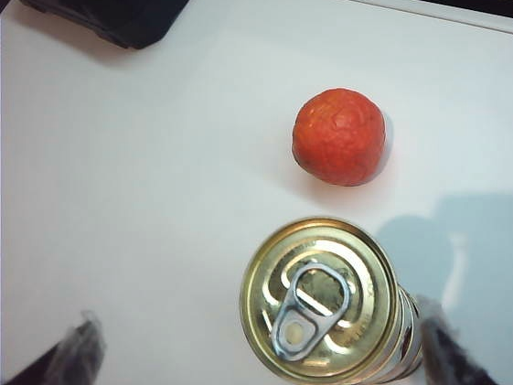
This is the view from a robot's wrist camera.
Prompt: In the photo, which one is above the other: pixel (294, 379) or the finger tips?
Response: the finger tips

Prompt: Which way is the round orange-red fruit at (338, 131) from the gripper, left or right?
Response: right

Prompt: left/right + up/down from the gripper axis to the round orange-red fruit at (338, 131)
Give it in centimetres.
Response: right: 3.4 centimetres and down: 5.1 centimetres

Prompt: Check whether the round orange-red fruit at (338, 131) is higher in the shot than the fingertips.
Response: yes

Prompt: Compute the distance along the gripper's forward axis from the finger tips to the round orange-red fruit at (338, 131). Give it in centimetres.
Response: 20.0 centimetres

